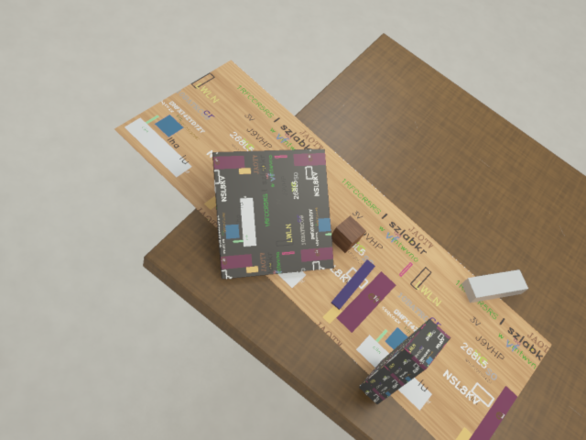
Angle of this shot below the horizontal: 56°
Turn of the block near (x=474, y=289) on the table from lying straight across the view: 16°
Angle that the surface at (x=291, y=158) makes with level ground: 28°
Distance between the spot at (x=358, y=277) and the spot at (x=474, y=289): 154 mm
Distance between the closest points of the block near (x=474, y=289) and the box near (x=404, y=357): 152 mm
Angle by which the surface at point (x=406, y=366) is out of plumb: 0°
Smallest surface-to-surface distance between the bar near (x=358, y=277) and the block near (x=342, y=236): 25 mm
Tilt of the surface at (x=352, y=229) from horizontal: 0°
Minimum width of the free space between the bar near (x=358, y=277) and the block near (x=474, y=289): 122 mm
